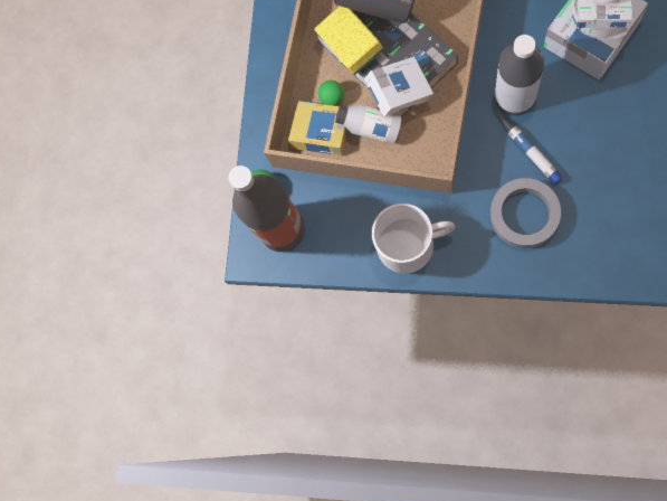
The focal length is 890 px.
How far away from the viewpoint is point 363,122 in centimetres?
140.7

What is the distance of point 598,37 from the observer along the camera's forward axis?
4.515 feet

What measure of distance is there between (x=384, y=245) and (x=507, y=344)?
0.778m

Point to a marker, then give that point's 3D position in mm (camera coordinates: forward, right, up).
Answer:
(532, 151), at (1410, 318, 158)

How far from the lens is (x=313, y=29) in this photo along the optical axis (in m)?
1.520

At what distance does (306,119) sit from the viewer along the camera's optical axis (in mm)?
1451

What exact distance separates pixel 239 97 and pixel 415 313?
72.4 cm

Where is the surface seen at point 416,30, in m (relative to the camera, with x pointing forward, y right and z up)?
(1.458, 0.137, 0.364)

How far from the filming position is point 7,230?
7.598 feet

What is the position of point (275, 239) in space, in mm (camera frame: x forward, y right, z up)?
(1360, -88, 16)

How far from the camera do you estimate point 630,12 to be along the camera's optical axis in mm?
1318

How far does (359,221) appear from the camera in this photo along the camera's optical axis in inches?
56.77

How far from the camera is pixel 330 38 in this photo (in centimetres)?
143.4

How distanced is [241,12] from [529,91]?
1214 millimetres

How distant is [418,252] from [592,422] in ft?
2.823

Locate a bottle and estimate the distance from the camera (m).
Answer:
(518, 76), 1.301 m
